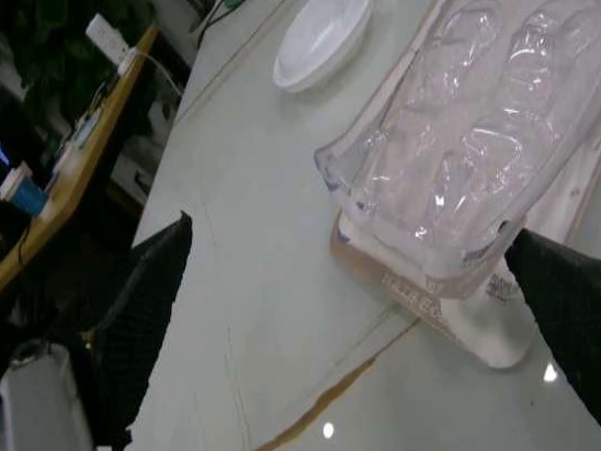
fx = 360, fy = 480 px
<question>Verify: the point at x=123, y=362 has smaller depth from the camera than the point at x=212, y=416. Yes or no?</question>
<answer>yes</answer>
<question>Work out how far the point at x=302, y=21 is from the camera's viewpoint. Use m. Reply in plain English.</question>
<answer>The point at x=302, y=21 is at a depth of 0.310 m.</answer>
<question>Guess how far the point at x=222, y=424 is from the lens. Use m. Reply in plain English.</question>
<answer>The estimated depth of the point at x=222, y=424 from the camera is 0.186 m.</answer>
<question>How do the point at x=129, y=100 and the point at x=532, y=177 compare, which is closer to the camera? Reply in plain English.</question>
<answer>Weighing the point at x=129, y=100 against the point at x=532, y=177 for camera distance, the nearer is the point at x=532, y=177.</answer>
<question>the point at x=366, y=433 further than 0.3 m from cam
Yes or no?</question>
<answer>no</answer>
<question>What is the Euclidean distance between the point at x=212, y=416 and the point at x=532, y=177, in m? Reply in plain English.</question>
<answer>The Euclidean distance from the point at x=212, y=416 to the point at x=532, y=177 measures 0.173 m.</answer>
<question>Give the 3D distance separating the point at x=123, y=362 and the point at x=129, y=100. Use m. Reply in plain English.</question>
<answer>The direct distance between the point at x=123, y=362 and the point at x=129, y=100 works out to 1.349 m.</answer>
